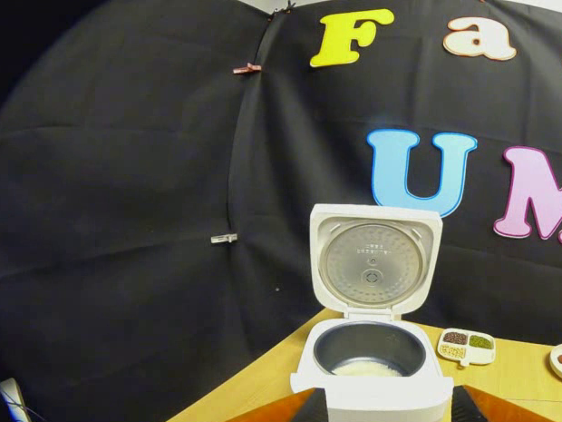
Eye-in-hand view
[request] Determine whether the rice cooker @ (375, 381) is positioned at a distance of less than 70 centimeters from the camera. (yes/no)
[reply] yes
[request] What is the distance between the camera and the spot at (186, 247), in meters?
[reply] around 0.952 meters
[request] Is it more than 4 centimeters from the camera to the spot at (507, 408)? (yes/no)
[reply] yes
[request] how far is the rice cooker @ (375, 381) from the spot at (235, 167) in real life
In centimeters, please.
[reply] around 93.1 centimeters
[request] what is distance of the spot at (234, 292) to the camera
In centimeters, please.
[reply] around 109.1 centimeters
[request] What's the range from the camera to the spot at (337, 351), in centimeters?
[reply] around 50.1 centimeters
